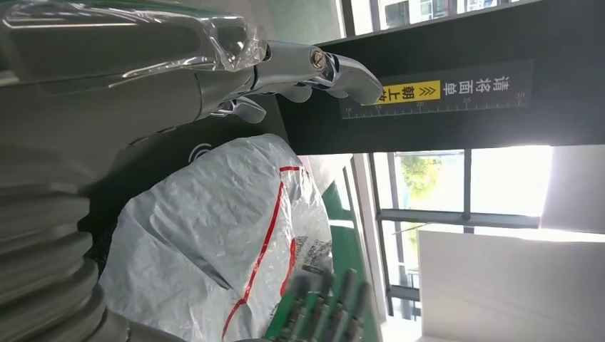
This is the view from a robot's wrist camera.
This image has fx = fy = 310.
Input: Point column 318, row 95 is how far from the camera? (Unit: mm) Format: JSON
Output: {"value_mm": 366}
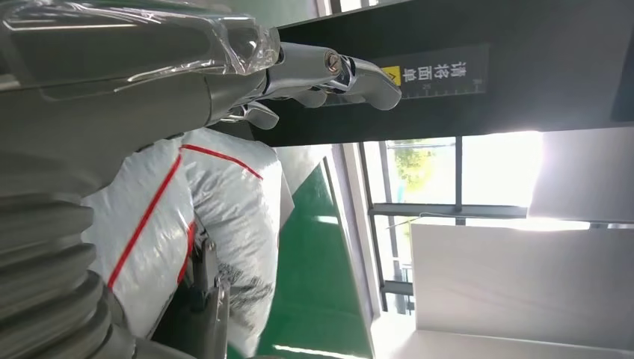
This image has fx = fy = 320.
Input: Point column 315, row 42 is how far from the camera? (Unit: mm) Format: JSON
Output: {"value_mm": 317}
